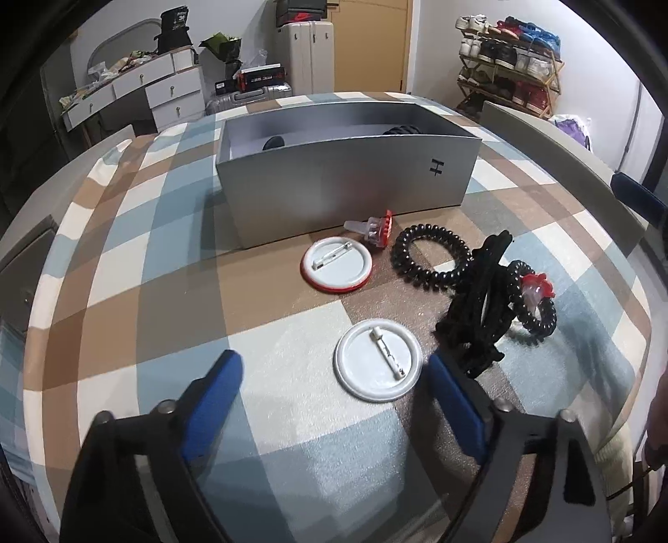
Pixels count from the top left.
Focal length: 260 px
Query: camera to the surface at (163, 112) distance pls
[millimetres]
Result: 1022mm.
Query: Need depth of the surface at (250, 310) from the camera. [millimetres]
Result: 135mm.
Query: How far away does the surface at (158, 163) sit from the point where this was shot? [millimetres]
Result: 274mm.
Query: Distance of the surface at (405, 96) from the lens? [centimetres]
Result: 47.2cm.
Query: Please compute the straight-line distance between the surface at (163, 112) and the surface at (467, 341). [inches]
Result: 70.0in.
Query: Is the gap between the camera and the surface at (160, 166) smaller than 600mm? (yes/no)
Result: Yes.
